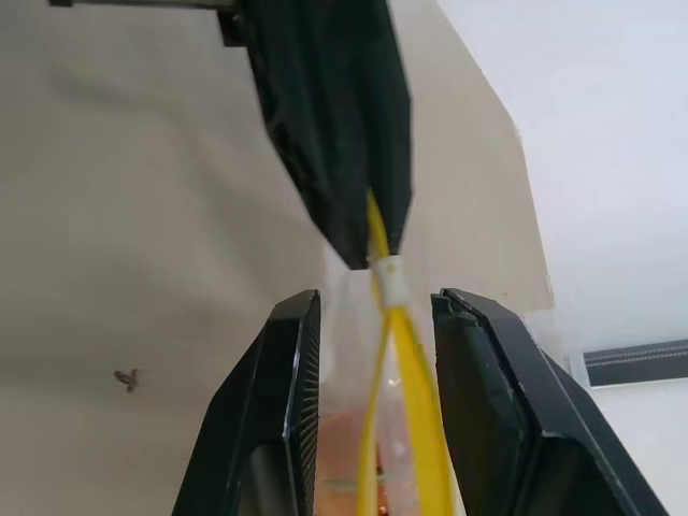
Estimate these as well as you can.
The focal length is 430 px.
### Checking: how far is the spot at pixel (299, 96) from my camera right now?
0.105 m

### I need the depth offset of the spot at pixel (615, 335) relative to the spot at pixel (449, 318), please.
0.724 m

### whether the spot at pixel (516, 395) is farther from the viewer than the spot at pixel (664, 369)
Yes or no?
no

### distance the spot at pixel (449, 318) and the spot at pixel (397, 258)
0.035 m

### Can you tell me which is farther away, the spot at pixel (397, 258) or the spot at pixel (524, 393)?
the spot at pixel (397, 258)

